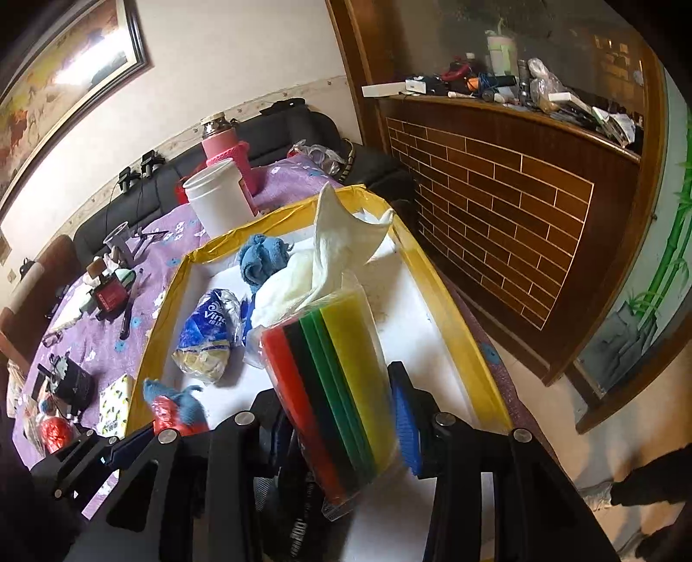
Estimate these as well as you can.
Okay, how far behind pixel <224, 149> does pixel <418, 168> sit? Answer in cm. No need to be exact. Digits only. -> 57
Okay, how far behind the tray at <454, 328> does pixel <489, 102> sit? Answer in cm. No need to be exact. Digits only. -> 36
Okay, how far behind pixel <305, 279> does pixel <443, 251> sit? Answer in cm. No need to be exact. Digits only. -> 91
